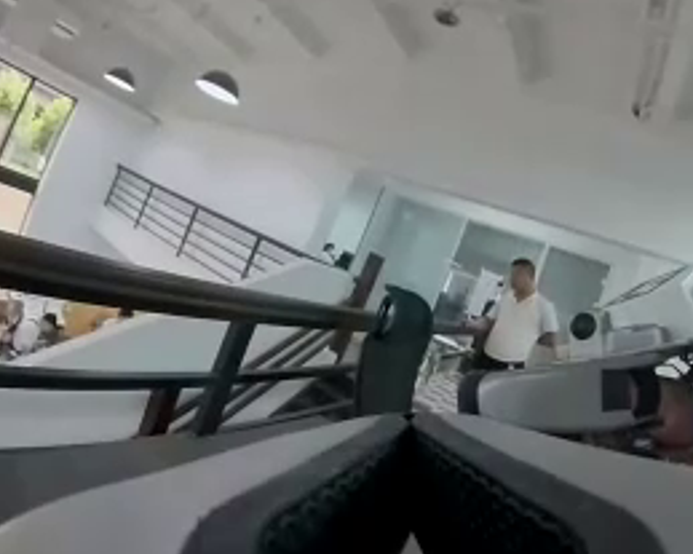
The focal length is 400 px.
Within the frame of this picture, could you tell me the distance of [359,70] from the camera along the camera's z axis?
493.1 cm

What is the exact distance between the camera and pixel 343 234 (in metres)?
5.915

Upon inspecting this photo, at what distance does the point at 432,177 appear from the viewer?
430.8 centimetres

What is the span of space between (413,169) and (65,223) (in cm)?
634.9

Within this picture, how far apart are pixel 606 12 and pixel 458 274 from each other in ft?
12.817

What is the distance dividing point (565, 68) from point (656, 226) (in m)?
1.796

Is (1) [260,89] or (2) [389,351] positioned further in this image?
(1) [260,89]

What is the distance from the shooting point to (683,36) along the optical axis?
184.3 cm

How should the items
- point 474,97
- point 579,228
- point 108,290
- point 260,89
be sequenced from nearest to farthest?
1. point 108,290
2. point 579,228
3. point 474,97
4. point 260,89

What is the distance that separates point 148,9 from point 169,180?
284.9cm

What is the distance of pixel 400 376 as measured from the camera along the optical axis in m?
1.337

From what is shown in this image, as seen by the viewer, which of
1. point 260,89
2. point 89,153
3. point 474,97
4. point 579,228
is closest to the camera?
point 579,228

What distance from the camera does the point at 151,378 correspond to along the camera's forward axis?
868 mm

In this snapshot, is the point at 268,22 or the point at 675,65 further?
the point at 268,22

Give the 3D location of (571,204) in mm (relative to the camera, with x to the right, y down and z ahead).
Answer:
(2180, -663, 3481)

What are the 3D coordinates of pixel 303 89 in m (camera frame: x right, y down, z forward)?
(-0.674, -2.662, 5.400)

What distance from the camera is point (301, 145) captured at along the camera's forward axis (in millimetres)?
5335

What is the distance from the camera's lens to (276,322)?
111.3 centimetres

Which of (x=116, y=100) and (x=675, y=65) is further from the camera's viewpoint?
(x=116, y=100)

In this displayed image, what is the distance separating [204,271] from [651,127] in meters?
5.953

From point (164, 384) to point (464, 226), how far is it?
523.9 centimetres

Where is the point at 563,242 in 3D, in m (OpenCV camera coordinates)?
(2.889, -0.407, 4.887)

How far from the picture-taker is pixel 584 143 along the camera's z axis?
3.412 metres
